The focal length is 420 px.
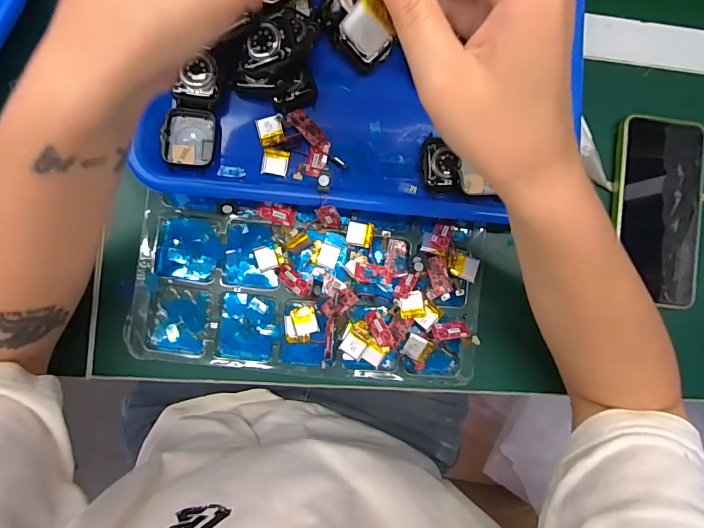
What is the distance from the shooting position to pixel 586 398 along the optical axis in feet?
0.95

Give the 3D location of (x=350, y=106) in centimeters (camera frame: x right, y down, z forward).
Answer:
(-0.1, -12.0, 32.1)

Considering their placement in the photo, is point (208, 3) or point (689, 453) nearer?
point (208, 3)

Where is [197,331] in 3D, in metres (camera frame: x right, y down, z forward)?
(-0.118, 0.052, 0.321)

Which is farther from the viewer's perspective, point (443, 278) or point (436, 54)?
point (443, 278)

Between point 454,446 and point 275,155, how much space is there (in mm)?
427

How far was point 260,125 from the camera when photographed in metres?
0.31

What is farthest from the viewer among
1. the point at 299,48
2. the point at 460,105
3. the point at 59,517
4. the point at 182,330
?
the point at 182,330

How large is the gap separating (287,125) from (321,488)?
9.89 inches

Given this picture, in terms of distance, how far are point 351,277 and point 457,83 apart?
0.605 ft

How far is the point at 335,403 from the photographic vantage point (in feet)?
1.61

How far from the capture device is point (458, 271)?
32.6 centimetres

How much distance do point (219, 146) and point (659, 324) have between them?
0.32 m

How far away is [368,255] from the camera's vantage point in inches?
12.81

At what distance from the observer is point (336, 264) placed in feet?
1.07

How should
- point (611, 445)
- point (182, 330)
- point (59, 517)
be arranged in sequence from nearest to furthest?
1. point (59, 517)
2. point (611, 445)
3. point (182, 330)

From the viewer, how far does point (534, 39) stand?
15.1 cm

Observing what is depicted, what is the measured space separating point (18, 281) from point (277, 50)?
208mm

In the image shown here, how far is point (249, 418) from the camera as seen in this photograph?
448 mm

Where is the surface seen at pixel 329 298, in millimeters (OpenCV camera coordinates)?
(-17, 26, 320)

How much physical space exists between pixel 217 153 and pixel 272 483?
0.745 ft

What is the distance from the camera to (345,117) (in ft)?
1.06

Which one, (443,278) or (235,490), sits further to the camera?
(443,278)
